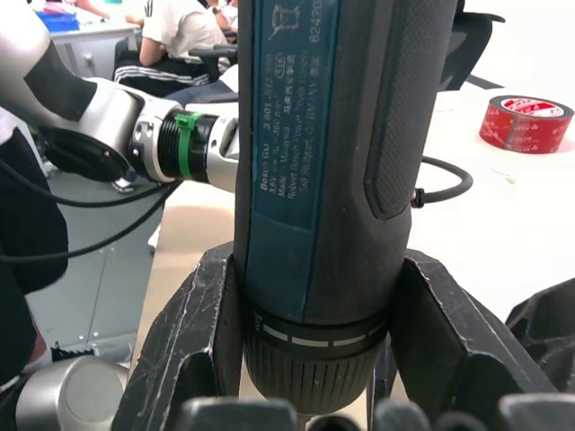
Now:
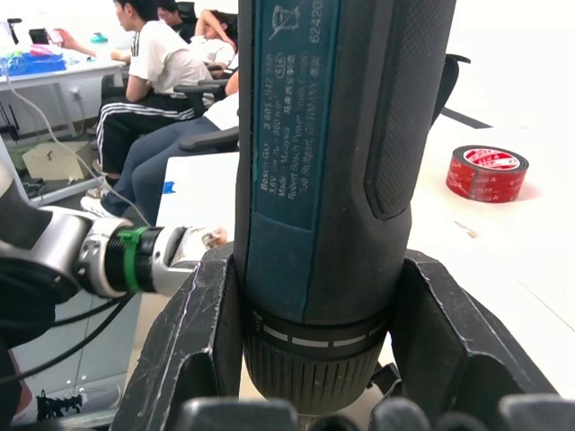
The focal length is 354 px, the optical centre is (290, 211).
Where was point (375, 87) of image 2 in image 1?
on the gripper
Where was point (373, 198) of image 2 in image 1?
on the gripper
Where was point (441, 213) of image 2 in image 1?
[476, 160]
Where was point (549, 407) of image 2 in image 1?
on the gripper
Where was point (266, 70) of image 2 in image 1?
on the gripper
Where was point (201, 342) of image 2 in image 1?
on the gripper
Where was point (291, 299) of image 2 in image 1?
on the gripper
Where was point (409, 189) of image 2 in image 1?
on the gripper
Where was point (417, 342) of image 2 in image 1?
on the gripper
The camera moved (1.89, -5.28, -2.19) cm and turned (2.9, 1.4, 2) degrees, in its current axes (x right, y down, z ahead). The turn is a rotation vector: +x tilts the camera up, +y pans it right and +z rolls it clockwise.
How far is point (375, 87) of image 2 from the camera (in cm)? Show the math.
Same point in image 1: it moves with the camera, so can't triangulate
Estimated depth ~ 5.5 cm
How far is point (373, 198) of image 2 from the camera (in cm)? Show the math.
Same point in image 1: it moves with the camera, so can't triangulate
Estimated depth ~ 6.1 cm
